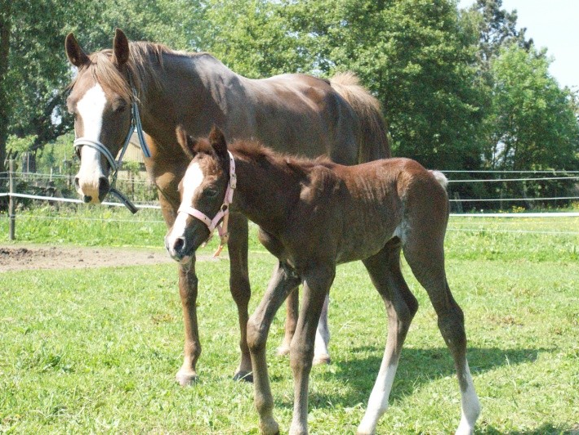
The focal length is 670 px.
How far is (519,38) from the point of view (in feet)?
182

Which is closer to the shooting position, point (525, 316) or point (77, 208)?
point (525, 316)

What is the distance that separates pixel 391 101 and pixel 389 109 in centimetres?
47

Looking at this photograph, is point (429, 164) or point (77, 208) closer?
point (77, 208)

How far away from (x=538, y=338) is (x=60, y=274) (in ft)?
23.2

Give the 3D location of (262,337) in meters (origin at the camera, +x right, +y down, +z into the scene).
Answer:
(-0.15, 0.67, 3.75)

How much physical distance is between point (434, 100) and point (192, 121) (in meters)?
29.3

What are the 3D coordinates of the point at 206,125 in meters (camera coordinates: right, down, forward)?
(-0.62, -0.69, 5.00)

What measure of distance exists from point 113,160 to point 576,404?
131 inches

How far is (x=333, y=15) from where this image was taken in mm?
33940

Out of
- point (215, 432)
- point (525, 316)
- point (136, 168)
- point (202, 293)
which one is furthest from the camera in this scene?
point (136, 168)

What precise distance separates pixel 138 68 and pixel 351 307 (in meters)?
4.02

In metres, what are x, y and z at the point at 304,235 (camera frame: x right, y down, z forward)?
(0.08, 0.09, 3.56)

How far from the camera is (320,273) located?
3580 mm

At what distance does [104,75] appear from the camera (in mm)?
4342

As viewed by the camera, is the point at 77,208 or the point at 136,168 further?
the point at 136,168

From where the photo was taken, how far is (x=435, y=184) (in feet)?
13.4

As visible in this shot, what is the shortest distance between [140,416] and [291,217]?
5.09 ft

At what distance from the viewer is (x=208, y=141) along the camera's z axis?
3.43 metres

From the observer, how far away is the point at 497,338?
623cm

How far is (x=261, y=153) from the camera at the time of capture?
3678 millimetres

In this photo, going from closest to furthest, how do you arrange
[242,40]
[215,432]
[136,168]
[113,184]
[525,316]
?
[215,432], [113,184], [525,316], [136,168], [242,40]

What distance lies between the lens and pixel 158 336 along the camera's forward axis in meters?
6.15
